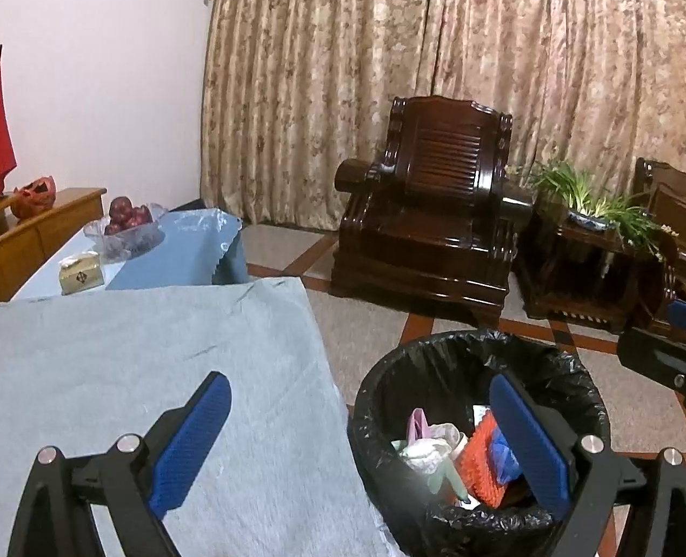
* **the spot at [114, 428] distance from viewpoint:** 0.33 m
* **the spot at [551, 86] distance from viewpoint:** 1.44 m
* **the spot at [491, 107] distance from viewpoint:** 1.66 m
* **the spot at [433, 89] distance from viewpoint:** 1.72 m
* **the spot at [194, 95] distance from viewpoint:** 2.15 m
